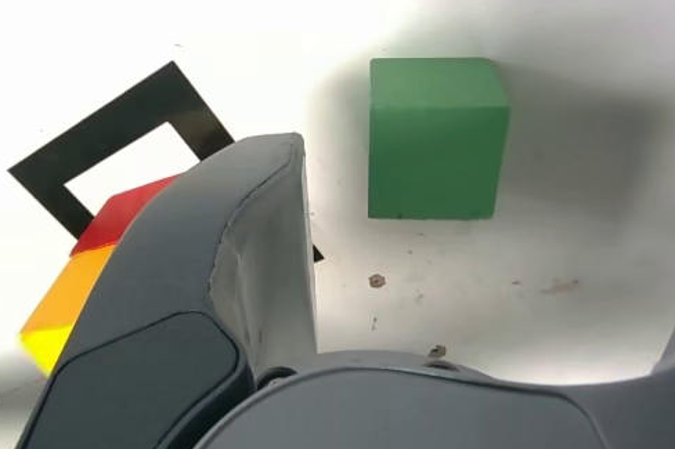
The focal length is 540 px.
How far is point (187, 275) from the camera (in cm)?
8.1
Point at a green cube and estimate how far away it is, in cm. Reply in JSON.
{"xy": [437, 111], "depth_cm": 15.4}
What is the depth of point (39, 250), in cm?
25.9
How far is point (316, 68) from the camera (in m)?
0.193
